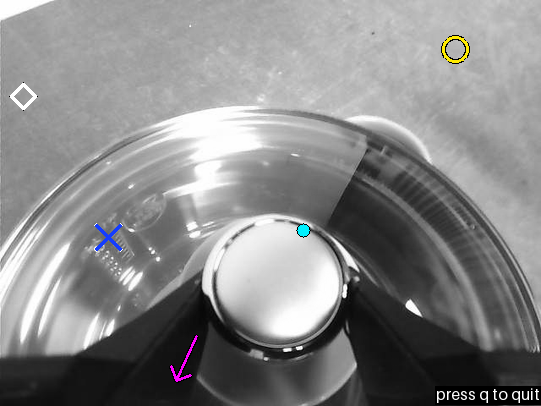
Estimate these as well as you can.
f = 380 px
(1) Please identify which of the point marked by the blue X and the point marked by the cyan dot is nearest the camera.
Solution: The point marked by the cyan dot.
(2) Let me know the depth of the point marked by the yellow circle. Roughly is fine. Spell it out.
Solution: Four hundred eighty-five millimetres.
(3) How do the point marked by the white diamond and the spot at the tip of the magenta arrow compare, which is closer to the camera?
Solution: The spot at the tip of the magenta arrow.
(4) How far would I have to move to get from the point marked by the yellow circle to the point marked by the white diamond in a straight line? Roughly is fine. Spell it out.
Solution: Four hundred ninety-seven millimetres.
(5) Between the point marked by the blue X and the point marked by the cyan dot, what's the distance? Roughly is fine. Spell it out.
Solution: One hundred twenty millimetres.
